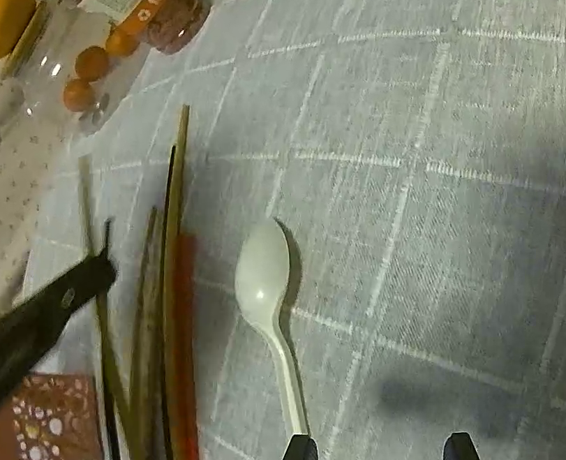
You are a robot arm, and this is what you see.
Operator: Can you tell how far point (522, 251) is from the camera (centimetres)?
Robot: 13.1 centimetres.
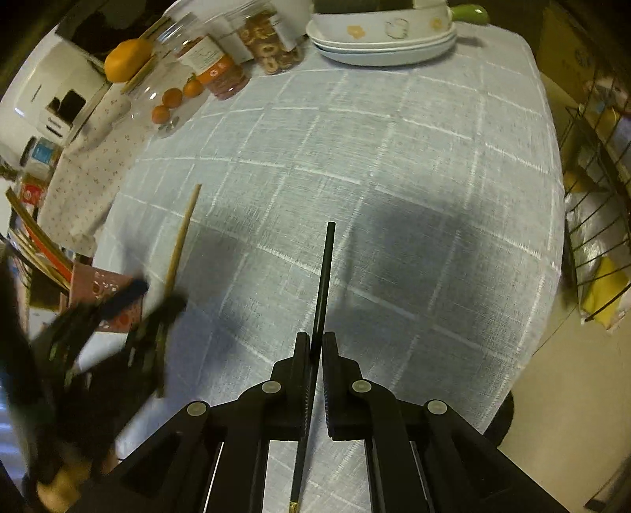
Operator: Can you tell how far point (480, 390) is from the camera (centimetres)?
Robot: 11.3 centimetres.
